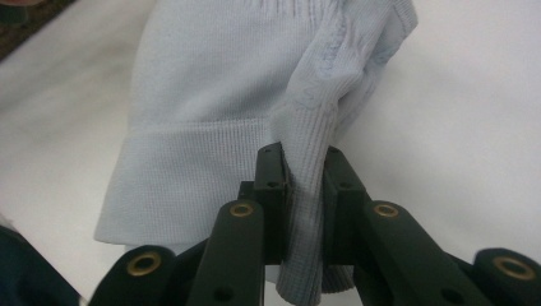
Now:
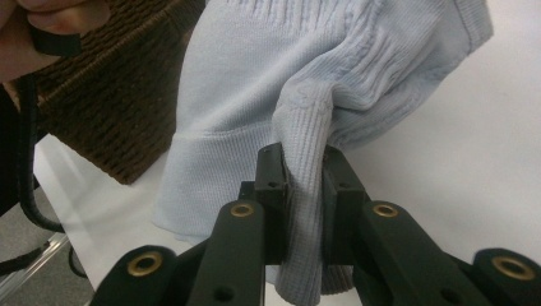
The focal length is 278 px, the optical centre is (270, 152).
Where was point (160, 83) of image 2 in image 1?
out of view
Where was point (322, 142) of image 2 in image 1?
moved
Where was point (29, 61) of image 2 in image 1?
out of view
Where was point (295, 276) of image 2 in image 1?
moved
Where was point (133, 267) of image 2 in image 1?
on the gripper
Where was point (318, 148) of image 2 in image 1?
moved
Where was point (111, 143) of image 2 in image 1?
out of view
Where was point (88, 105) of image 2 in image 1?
out of view
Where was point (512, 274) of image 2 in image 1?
on the gripper
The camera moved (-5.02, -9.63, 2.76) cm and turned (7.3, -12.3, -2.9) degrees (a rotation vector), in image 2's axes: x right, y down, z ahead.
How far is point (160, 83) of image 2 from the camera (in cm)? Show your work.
Match in image 1: out of view, so can't triangulate
Depth ≈ 28.6 cm
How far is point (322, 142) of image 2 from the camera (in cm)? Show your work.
Match in image 1: it moved, so can't triangulate
Depth ≈ 9.1 cm
